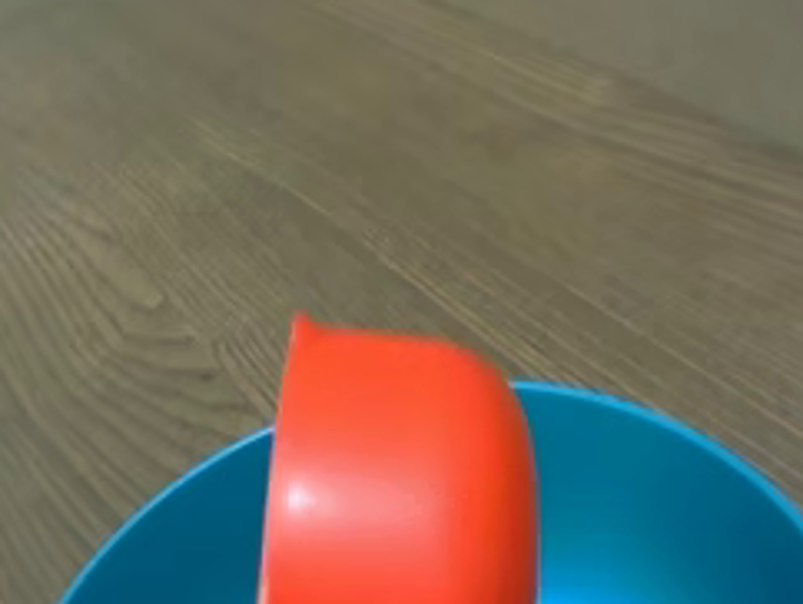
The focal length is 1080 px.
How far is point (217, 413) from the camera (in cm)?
44.0
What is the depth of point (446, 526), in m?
0.118
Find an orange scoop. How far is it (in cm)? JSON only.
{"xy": [403, 512], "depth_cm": 11.8}
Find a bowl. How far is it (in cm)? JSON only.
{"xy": [698, 595], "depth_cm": 23.5}
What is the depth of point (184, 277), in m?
0.521
